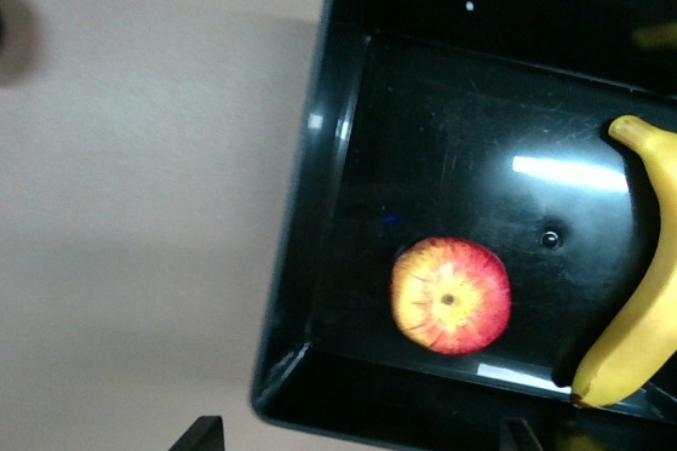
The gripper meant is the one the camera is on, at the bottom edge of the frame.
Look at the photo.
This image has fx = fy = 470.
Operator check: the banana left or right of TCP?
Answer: right
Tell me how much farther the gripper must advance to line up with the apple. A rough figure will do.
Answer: 10 centimetres
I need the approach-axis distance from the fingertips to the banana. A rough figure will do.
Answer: 13 centimetres
